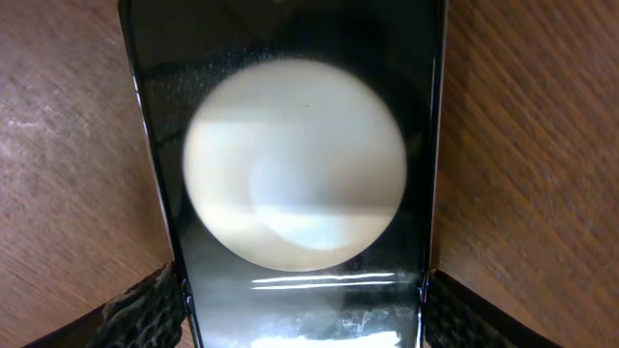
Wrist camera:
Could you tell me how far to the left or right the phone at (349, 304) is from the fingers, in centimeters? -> 1.3 centimeters to the right to line up with the phone at (349, 304).
